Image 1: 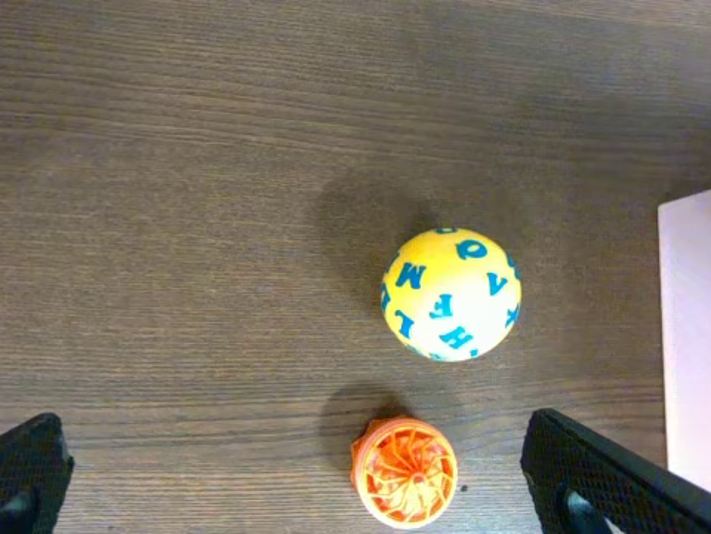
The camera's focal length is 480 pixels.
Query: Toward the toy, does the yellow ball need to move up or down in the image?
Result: down
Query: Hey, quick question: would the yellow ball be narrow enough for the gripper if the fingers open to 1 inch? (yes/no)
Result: no
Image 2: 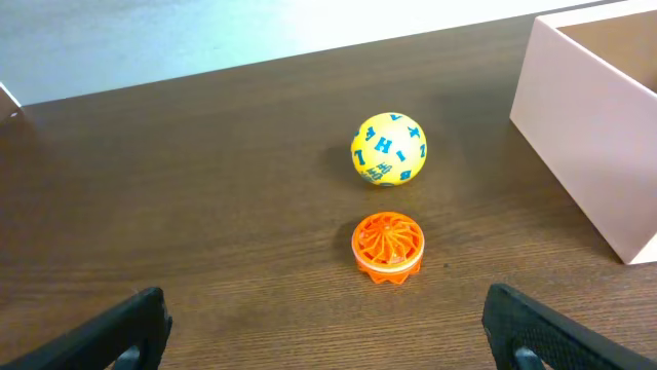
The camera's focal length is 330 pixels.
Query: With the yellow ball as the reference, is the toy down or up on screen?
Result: down
